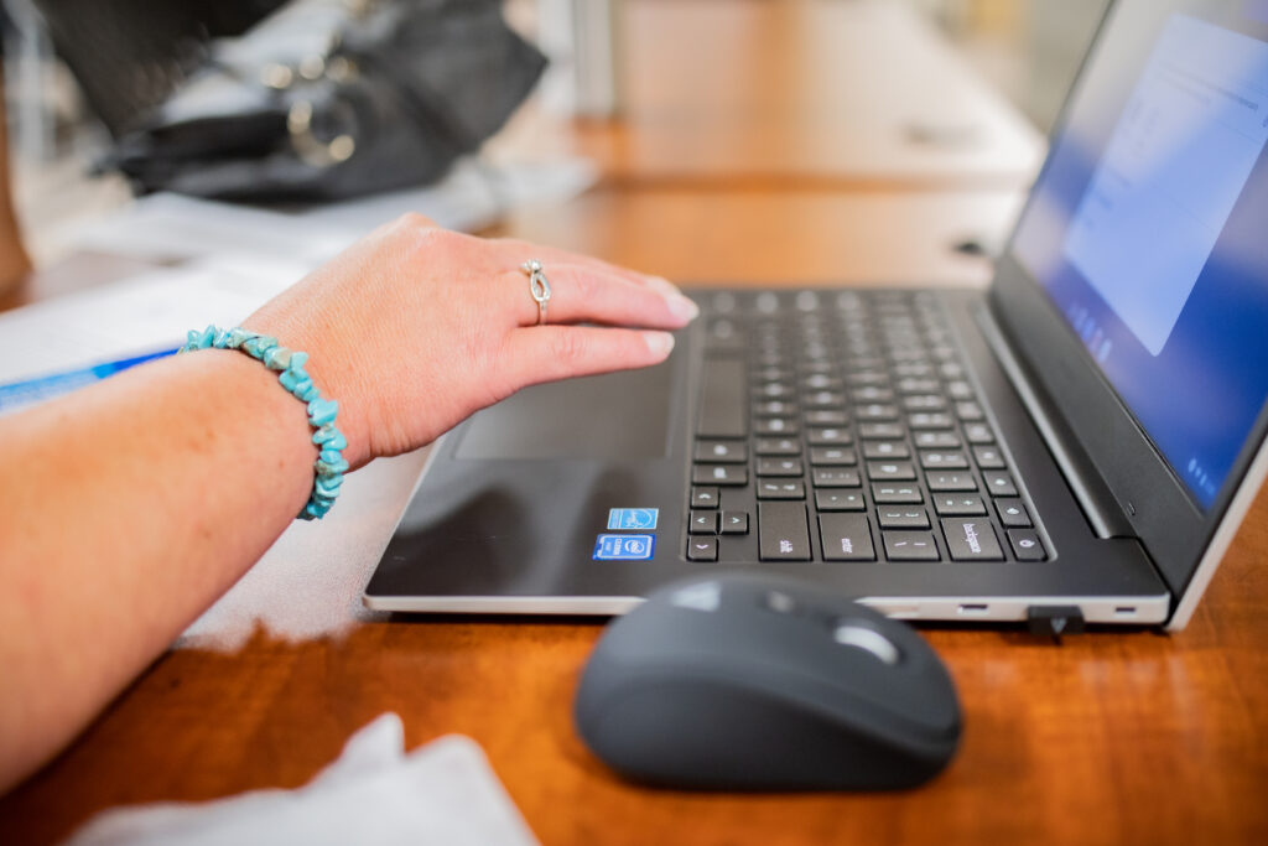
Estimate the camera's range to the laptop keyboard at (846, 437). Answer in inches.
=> around 18.6 in
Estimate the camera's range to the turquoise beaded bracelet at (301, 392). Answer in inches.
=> around 16.2 in
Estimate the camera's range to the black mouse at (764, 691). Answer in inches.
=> around 12.9 in
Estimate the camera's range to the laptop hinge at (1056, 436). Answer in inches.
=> around 18.2 in
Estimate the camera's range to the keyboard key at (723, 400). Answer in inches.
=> around 20.2 in
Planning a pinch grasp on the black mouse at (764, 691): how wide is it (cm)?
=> around 5.4 cm
